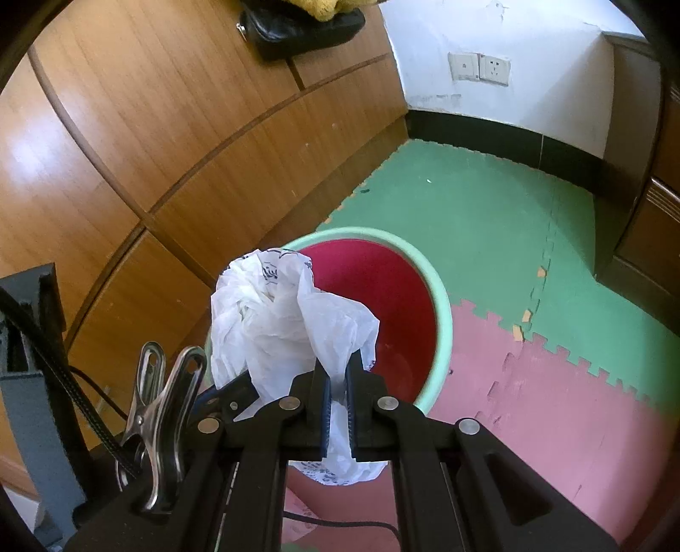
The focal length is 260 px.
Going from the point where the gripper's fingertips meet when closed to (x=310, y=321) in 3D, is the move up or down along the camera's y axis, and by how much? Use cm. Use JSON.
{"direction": "up", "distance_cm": 2.0}

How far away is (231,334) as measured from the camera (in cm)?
15.3

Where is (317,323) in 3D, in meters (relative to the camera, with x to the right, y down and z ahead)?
(-0.010, 0.017, 0.115)

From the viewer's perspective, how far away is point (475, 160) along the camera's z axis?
2.202ft

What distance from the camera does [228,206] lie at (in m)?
0.445

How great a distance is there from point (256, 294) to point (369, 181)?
68.7 centimetres

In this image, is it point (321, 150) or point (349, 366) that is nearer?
point (349, 366)

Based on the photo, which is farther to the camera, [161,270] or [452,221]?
[452,221]

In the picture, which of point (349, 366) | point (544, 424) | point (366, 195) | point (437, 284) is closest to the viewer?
point (349, 366)

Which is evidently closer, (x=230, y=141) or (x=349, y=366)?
(x=349, y=366)

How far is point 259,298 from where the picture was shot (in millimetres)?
153

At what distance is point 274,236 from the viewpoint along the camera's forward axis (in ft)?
1.936

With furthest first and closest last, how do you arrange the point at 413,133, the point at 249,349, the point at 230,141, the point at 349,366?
1. the point at 413,133
2. the point at 230,141
3. the point at 249,349
4. the point at 349,366

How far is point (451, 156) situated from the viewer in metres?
0.710

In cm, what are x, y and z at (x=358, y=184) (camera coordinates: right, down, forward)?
(5.6, -30.4, 74.5)

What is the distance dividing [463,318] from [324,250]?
298 mm

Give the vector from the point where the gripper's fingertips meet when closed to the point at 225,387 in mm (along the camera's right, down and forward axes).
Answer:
(-67, 22, 3)

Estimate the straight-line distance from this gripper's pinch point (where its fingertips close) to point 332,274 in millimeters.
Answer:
218

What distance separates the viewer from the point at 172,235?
1.248 ft

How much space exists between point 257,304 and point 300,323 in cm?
3.3

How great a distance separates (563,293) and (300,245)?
51.1cm

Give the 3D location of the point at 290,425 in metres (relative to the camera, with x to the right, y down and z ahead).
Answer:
(-0.015, 0.043, 0.071)

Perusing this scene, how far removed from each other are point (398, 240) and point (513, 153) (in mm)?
703

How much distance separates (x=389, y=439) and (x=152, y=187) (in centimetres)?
45.1

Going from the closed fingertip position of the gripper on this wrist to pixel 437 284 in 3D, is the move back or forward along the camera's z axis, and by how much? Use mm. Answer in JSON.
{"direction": "forward", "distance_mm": 80}

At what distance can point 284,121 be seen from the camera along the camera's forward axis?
0.445 m

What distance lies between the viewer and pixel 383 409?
7.4 centimetres
